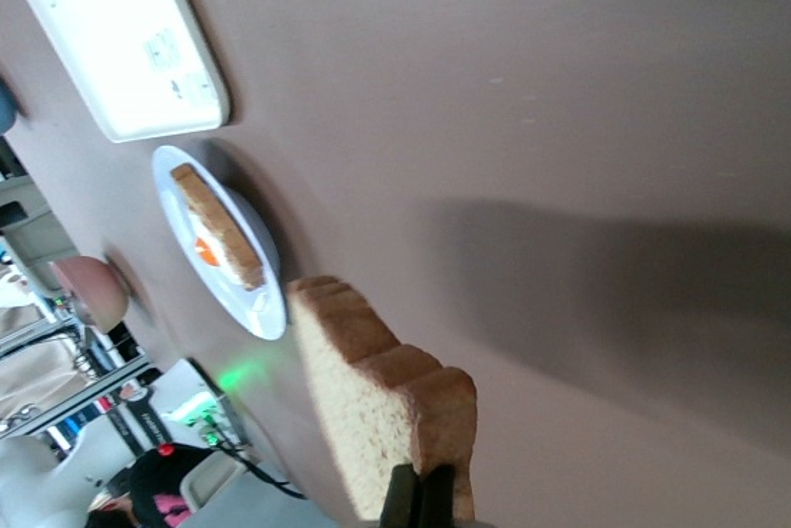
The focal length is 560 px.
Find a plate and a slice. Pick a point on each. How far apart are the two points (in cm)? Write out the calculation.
Plate: pixel (259, 309), depth ≈ 57.4 cm
Slice: pixel (392, 407), depth ≈ 15.7 cm
Gap in the image plane ≈ 19.0 cm
Depth gap = 57.4 - 15.7 = 41.7 cm
Total distance = sqrt(gap in the image plane^2 + depth gap^2) = sqrt(19.0^2 + 41.7^2) = 45.8 cm
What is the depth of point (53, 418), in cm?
150.7
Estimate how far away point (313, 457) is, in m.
0.900
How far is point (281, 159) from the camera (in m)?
0.444
